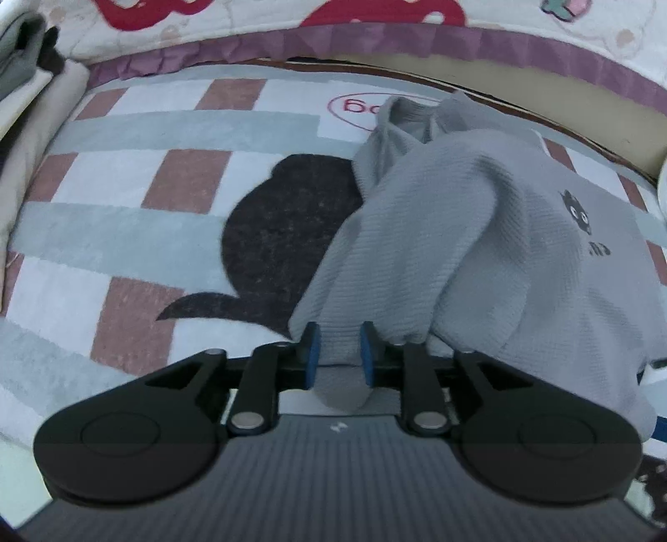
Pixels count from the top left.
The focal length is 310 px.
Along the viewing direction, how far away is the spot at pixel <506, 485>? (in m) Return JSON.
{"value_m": 0.039}
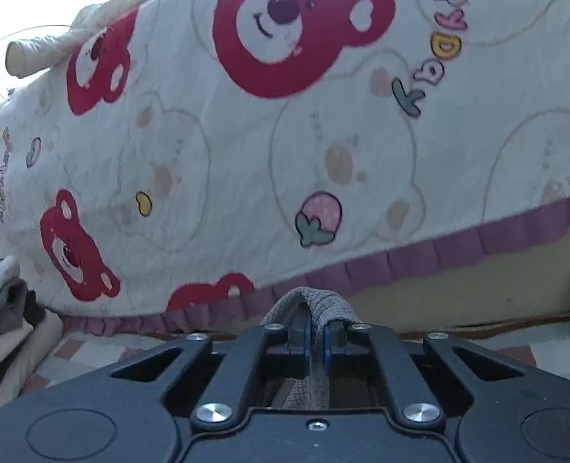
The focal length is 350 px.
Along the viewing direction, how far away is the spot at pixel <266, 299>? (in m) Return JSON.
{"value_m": 0.519}
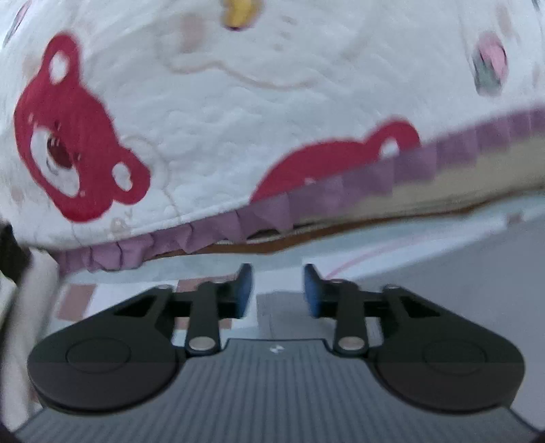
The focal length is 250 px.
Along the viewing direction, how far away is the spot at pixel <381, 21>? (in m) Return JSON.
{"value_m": 0.169}
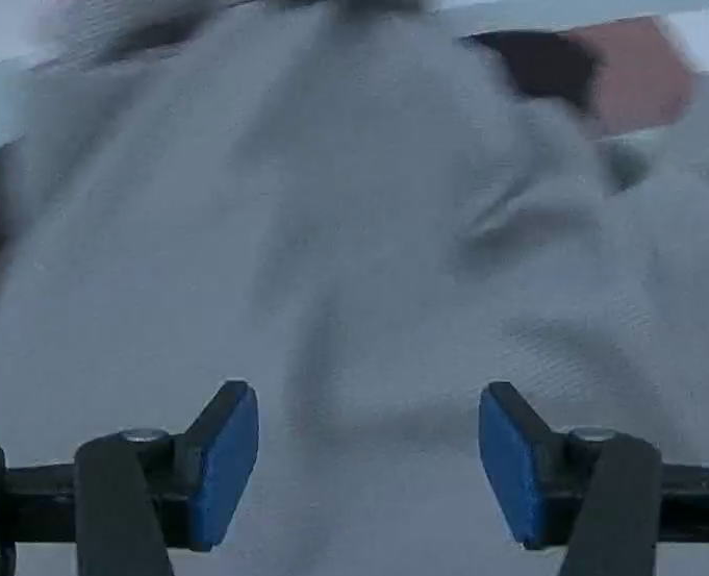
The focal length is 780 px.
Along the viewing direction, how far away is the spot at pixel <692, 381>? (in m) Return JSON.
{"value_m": 0.291}
